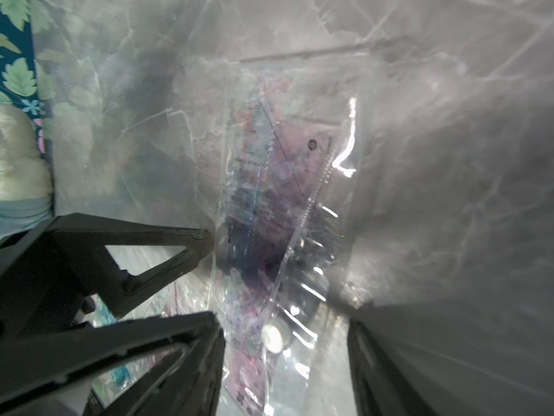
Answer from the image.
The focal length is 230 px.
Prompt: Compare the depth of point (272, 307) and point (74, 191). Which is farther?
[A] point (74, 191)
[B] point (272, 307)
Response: A

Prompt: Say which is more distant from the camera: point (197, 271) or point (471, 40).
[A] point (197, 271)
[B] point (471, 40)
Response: A

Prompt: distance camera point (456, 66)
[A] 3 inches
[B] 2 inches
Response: A

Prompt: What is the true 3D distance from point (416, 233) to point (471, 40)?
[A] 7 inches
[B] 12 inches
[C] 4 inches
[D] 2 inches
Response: D

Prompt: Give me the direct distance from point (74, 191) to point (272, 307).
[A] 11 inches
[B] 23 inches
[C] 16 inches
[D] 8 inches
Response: C

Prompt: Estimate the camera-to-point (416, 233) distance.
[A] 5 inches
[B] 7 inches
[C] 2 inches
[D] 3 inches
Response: D

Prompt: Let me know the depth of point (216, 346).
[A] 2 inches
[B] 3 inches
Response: B

